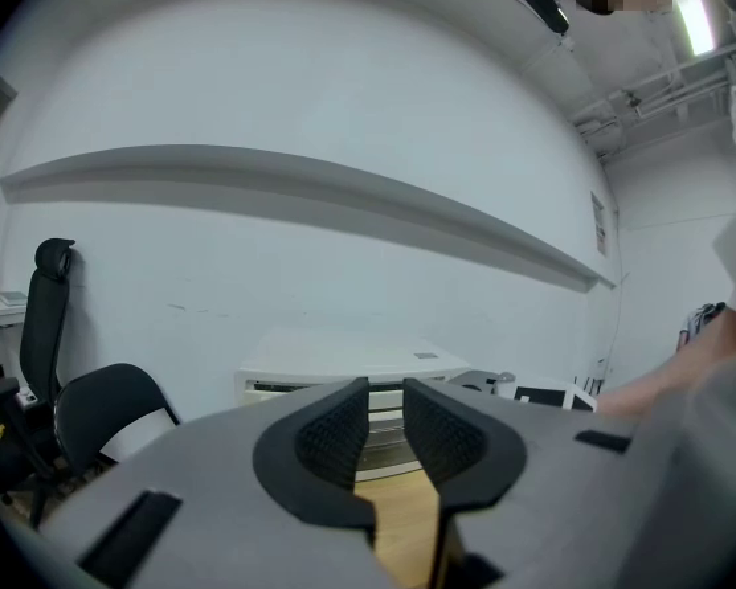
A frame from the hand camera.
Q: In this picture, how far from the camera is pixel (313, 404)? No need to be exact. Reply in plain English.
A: 0.09 m, roughly.
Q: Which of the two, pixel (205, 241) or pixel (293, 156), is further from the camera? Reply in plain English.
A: Pixel (205, 241) is further.
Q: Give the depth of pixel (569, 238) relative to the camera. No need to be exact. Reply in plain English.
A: Approximately 0.89 m.
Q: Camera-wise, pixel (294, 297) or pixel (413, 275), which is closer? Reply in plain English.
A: The closer one is pixel (294, 297).
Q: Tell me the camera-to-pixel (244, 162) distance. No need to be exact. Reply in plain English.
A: Close to 0.54 m.
